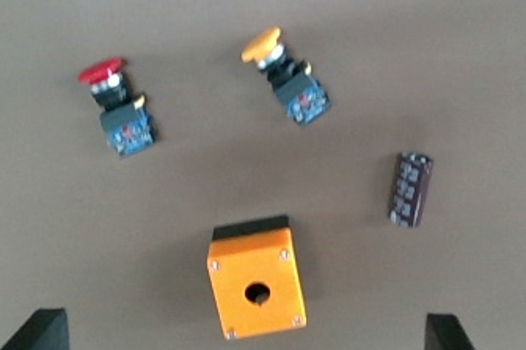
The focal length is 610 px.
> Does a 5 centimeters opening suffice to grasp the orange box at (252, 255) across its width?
no
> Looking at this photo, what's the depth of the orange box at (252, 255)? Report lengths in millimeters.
500 millimeters from the camera.
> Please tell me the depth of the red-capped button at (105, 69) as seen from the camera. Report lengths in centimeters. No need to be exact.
Its depth is about 50 centimeters.
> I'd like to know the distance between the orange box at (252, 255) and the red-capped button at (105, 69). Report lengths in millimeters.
My estimate is 193 millimeters.
